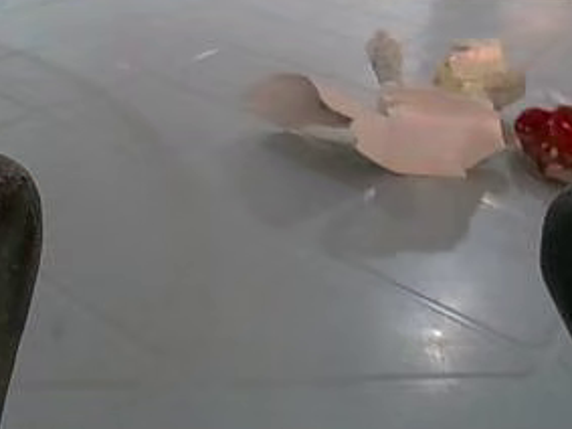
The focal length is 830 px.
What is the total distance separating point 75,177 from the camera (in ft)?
1.424

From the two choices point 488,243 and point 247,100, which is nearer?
point 488,243

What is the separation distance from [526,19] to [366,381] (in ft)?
2.274

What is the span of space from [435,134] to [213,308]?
206 mm

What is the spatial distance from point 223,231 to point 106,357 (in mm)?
110

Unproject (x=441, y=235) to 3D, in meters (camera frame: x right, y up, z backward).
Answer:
(0.075, -0.010, -0.407)

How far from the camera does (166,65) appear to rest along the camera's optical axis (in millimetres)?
646

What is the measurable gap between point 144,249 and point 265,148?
0.474 feet

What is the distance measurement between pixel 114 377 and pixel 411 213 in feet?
0.643

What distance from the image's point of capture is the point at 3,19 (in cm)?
72.0

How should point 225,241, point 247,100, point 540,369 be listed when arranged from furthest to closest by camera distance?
point 247,100 > point 225,241 > point 540,369

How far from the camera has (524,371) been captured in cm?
31.3

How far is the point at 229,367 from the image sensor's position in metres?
0.299

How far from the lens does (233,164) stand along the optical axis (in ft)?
1.528

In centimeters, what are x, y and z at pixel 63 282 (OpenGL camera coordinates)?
(-9.1, -2.7, -33.8)

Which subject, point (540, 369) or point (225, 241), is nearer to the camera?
point (540, 369)

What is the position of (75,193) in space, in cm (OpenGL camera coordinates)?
(-10.7, 1.1, -41.6)

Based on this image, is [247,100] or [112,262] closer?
[112,262]

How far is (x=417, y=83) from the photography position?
0.638m

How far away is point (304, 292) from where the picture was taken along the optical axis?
1.145ft

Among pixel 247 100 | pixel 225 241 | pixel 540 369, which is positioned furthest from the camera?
pixel 247 100

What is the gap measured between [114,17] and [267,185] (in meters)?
0.398

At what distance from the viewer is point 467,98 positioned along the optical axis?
51.5 centimetres
